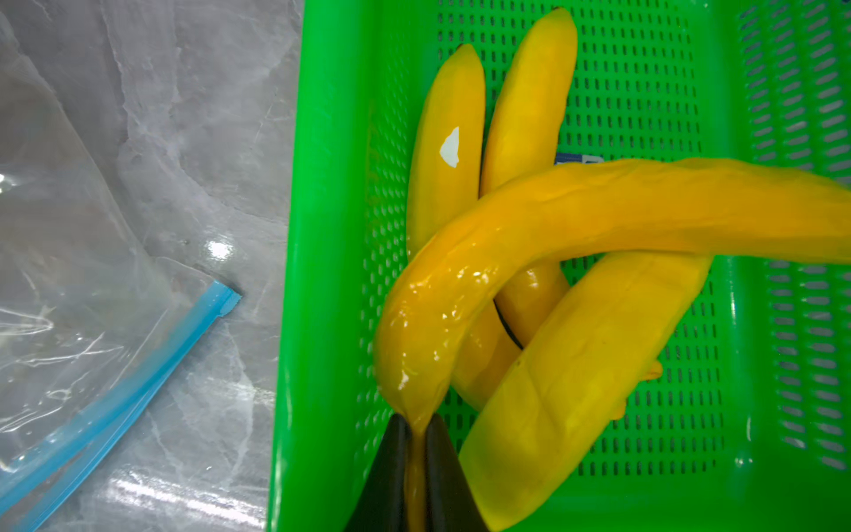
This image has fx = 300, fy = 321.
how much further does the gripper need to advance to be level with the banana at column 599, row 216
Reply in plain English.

The remaining forward travel before the fingers are even with the banana at column 599, row 216 is 1.3 in.

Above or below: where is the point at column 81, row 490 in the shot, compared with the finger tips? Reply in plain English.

In the shot, the point at column 81, row 490 is below the finger tips.

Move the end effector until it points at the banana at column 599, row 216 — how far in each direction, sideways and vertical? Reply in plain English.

The lateral and vertical move bringing the gripper in line with the banana at column 599, row 216 is 2.4 in to the right and 2.2 in up.

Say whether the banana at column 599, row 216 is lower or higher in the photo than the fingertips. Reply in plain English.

In the photo, the banana at column 599, row 216 appears higher than the fingertips.

